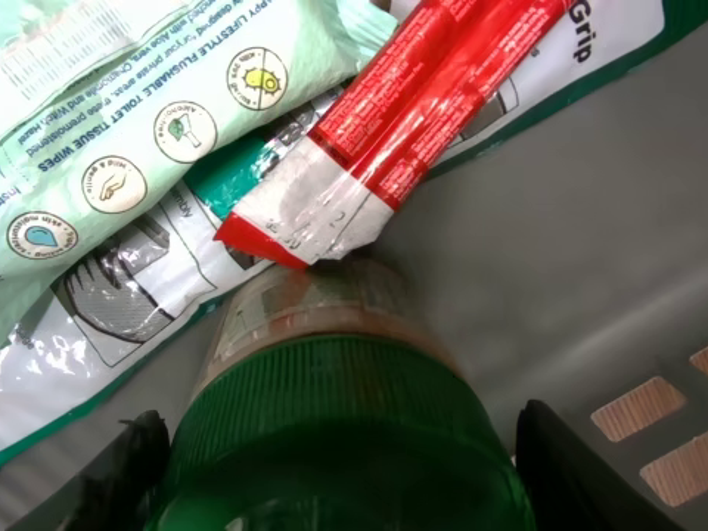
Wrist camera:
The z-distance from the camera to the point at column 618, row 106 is 14.3 cm.
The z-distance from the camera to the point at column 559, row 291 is 16.0 cm.
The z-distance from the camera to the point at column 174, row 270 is 12.9 cm.
